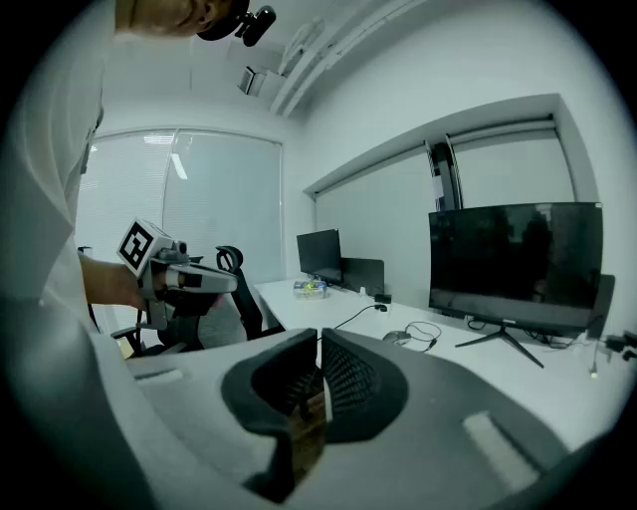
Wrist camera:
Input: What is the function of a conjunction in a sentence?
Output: A conjunction joins words, phrases or clauses together.
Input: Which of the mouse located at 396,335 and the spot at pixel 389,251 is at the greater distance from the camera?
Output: spot at pixel 389,251
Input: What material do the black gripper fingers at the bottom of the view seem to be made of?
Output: Flexible plastic or rubber
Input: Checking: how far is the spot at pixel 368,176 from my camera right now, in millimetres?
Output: 1120
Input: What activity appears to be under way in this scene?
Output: Operating hand-held grippers in an office
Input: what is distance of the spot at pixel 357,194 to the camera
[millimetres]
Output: 1237
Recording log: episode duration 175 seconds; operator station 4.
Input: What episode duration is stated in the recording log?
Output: 175 seconds
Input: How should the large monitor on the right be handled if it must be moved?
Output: Disconnect its cables first, then lift it by its frame and stand without pressing on the screen.
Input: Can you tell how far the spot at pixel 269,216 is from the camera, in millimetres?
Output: 1537
